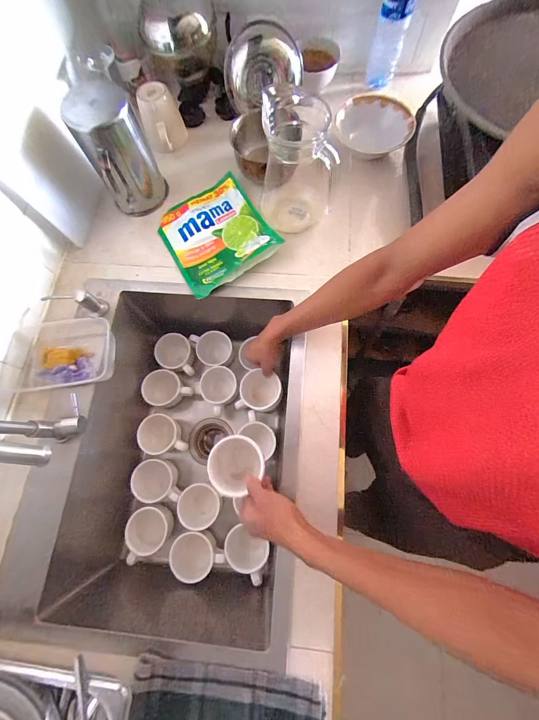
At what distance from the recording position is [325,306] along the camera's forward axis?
0.455 metres

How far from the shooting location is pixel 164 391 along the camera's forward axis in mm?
685

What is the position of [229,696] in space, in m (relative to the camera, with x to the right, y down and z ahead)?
(-0.055, 0.461, 0.398)

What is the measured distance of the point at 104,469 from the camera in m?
0.688

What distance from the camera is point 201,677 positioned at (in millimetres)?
404

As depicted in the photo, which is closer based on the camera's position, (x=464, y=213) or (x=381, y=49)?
(x=464, y=213)

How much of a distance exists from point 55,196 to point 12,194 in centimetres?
7.6

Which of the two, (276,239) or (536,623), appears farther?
(276,239)

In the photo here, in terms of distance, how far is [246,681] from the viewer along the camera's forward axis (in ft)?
1.316

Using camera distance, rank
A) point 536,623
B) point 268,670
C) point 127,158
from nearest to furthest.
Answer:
point 536,623 < point 268,670 < point 127,158

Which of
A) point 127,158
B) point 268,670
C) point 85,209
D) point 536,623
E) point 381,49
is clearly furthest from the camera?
point 381,49

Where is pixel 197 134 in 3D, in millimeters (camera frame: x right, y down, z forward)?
(-172, -536, 692)

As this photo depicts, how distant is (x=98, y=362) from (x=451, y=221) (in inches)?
22.94

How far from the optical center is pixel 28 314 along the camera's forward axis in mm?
520

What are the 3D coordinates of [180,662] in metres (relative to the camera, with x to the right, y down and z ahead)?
(-0.125, 0.425, 0.408)

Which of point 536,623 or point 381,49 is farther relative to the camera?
point 381,49

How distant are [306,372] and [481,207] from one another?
33.6cm

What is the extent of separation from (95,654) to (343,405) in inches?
20.52

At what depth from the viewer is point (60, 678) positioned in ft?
1.188

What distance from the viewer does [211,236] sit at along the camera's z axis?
1.984 feet

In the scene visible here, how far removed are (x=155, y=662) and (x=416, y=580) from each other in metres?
0.382

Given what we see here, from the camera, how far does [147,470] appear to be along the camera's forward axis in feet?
2.089

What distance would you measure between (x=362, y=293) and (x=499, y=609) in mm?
360
